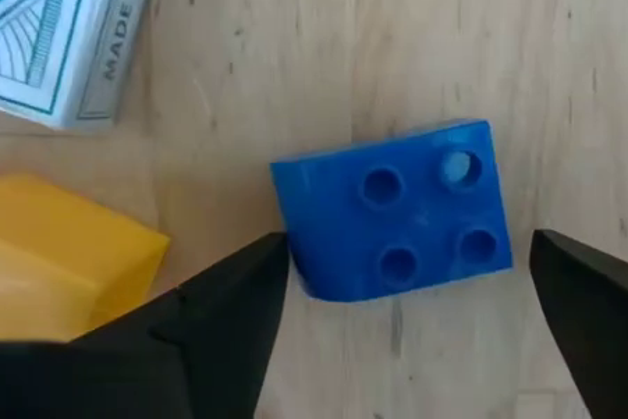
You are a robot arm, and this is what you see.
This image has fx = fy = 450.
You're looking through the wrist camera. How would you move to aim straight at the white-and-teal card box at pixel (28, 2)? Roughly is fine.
Left by 7 centimetres; up by 6 centimetres
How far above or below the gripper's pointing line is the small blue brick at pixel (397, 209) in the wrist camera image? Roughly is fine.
Up by 2 centimetres
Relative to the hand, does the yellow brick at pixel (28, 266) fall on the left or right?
Left
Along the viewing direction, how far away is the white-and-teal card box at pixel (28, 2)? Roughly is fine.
8 centimetres
